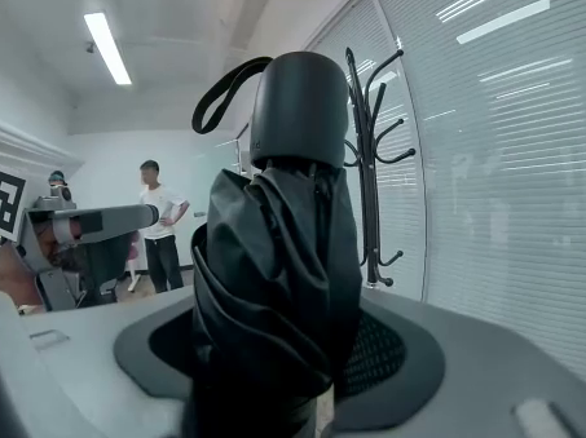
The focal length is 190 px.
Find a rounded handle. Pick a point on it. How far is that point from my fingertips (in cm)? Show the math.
Where the fingertips would meet: pixel (268, 283), depth ≈ 10.7 cm
Rounded handle: pixel (302, 110), depth ≈ 8.9 cm
Ahead = object depth - fingertip depth = 8.9 - 10.7 = -1.8 cm
Right of the fingertips ≈ 1.7 cm
Down from the fingertips ≈ -9.2 cm
Distance = √(ahead² + right² + down²) = √((-1.8)² + 1.7² + (-9.2)²) = 9.5 cm
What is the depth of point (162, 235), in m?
2.304
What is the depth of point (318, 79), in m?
0.090
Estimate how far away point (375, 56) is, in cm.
81.8
